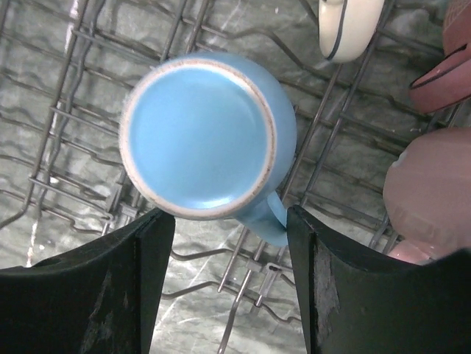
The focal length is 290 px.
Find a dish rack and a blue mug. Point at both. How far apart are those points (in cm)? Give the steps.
Dish rack: pixel (40, 189), depth: about 23.5 cm
Blue mug: pixel (208, 127), depth: about 9.8 cm
Difference across the image: about 15.7 cm
Depth difference = 23.5 - 9.8 = 13.7 cm
Total distance = sqrt(difference across the image^2 + depth difference^2) = sqrt(15.7^2 + 13.7^2) = 20.8 cm
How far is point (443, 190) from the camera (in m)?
0.14
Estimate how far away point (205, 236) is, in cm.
22.6
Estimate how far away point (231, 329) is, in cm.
23.4
